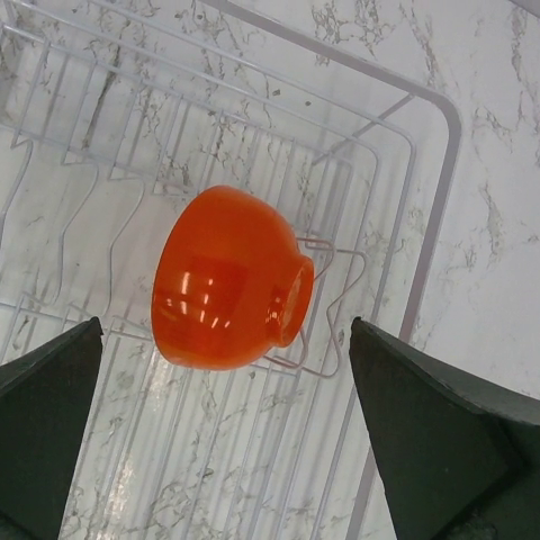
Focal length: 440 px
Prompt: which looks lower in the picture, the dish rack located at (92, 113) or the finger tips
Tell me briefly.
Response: The finger tips are lower in the picture.

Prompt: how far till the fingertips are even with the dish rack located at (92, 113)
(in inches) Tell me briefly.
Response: Around 8.2 inches to go.

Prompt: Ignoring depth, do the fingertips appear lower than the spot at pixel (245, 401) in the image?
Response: No.

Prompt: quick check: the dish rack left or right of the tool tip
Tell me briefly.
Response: Looks like left.

